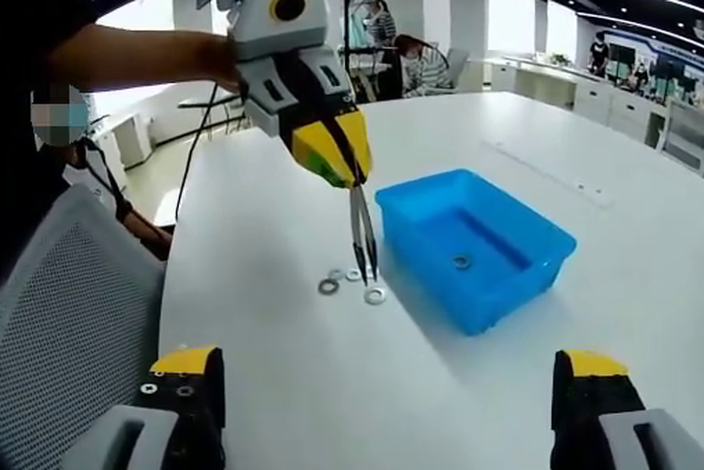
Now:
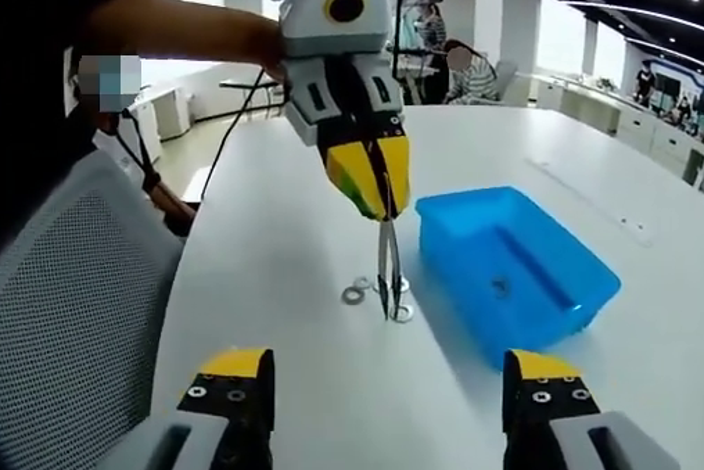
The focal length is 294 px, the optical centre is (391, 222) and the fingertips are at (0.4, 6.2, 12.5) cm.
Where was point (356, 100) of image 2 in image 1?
[309, 87]
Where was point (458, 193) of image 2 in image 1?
[414, 180]
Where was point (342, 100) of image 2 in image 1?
[297, 89]
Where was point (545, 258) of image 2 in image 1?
[503, 230]
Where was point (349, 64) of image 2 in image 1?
[297, 58]
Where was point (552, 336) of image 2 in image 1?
[516, 298]
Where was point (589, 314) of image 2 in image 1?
[551, 274]
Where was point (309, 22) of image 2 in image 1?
[257, 26]
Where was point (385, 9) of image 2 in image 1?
[324, 3]
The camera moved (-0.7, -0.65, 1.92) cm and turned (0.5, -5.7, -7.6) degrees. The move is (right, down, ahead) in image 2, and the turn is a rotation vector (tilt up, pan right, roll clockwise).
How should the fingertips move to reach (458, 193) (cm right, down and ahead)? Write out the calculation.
Same point in image 1: (414, 180)
Lens distortion: too large to triangulate
Estimated depth ≈ 28.5 cm
Right of the camera = (x − centre x) × depth ÷ focal length = (458 − 391) × 28.5 ÷ 294 = 6.5 cm
Down from the camera = (y − centre y) × depth ÷ focal length = (193 − 222) × 28.5 ÷ 294 = -2.8 cm
Offset = (right, down, depth) − fingertips = (6.5, -2.8, 28.5) − (0.4, 6.2, 12.5) = (6.1, -9.0, 16.0) cm
Is that point where the fingertips would close? no
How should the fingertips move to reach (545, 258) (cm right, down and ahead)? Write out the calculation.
Same point in image 1: (503, 230)
Lens distortion: too large to triangulate
Estimated depth ≈ 26.0 cm
Right of the camera ≈ 15.2 cm
Down from the camera ≈ 3.6 cm
Offset = (right, down, depth) − fingertips = (15.2, 3.6, 26.0) − (0.4, 6.2, 12.5) = (14.8, -2.6, 13.5) cm
Is that point where the fingertips would close? no
